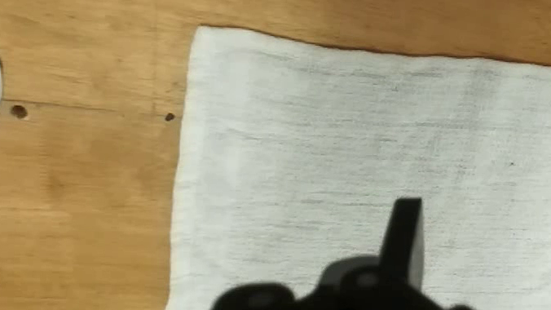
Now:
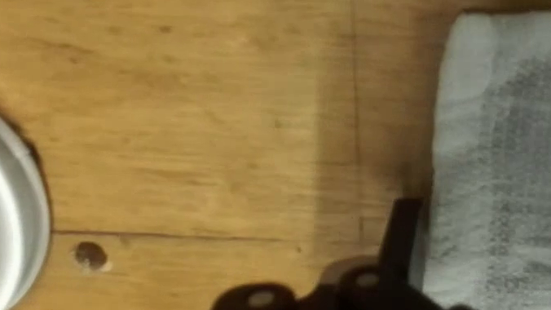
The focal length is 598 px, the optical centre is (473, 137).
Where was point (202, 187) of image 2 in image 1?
[80, 84]
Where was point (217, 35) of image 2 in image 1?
[95, 21]
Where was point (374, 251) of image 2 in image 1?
[161, 119]
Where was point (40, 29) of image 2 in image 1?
[13, 10]
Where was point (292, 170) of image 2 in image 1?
[123, 80]
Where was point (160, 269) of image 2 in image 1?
[54, 120]
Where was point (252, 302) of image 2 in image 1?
on the gripper
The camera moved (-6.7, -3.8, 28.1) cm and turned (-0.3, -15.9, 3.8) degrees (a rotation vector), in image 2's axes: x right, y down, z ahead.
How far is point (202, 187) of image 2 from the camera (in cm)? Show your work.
Same point in image 1: (80, 84)
Lens distortion: small
With the camera's turn undone = (80, 84) rotated by (0.3, 15.9, -3.8) degrees = (283, 105)
Disparity in y = 105 - 187 = -82 px
Pixels from centre = 105 - 137 = -32 px
Depth = (focal length * move down - pixels from centre * move ahead) / disparity = (598 * (-3.8) - (-32) * 28.1) / (-82) = (-2272.4 - (-899.2)) / (-82) = -1373.2 / (-82) = 16.7 cm
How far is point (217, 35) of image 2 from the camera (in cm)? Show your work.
Same point in image 1: (95, 21)
Lens distortion: small
With the camera's turn undone = (95, 21) rotated by (0.3, 15.9, -3.8) degrees = (291, 49)
Disparity in x = 291 - 217 = 74 px
Pixels from centre = 291 - 473 = -182 px
Depth = (focal length * move right - pixels from centre * move ahead) / disparity = (598 * (-6.7) - (-182) * 28.1) / 74 = (-4006.6 - (-5114.2)) / 74 = 1107.6 / 74 = 15.0 cm
